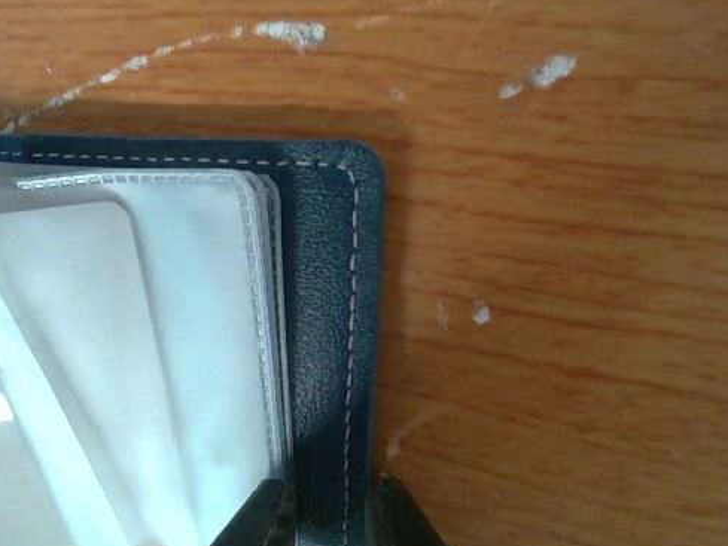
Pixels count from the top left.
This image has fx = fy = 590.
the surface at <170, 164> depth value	8.8 cm.
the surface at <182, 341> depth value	8.8 cm.
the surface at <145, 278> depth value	8.6 cm.
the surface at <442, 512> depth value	9.2 cm.
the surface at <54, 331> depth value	9.0 cm.
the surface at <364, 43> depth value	7.9 cm.
